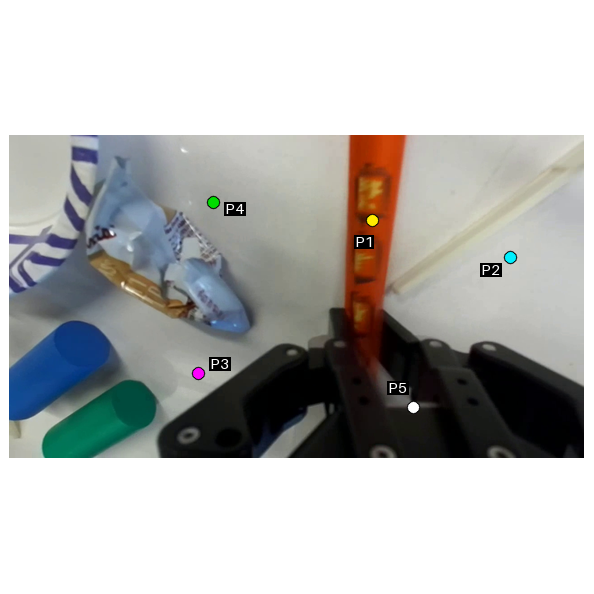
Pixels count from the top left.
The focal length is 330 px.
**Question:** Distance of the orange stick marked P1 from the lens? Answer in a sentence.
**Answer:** The orange stick marked P1 lies at roughly 142 millimeters from the camera.

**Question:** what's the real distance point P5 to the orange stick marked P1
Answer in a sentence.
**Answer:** The orange stick marked P1 lies at a distance from point P5 of about 80 millimeters.

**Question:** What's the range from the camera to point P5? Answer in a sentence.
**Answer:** The distance from the camera to point P5 is 96 millimeters.

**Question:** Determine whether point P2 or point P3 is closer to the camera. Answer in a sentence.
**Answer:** Of point P2 and point P3, the camera is closer to point P2.

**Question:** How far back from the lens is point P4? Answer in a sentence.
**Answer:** The distance between the lens and point P4 is 159 millimeters.

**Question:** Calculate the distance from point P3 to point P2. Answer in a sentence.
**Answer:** The direct distance between point P3 and point P2 works out to 173 millimeters.

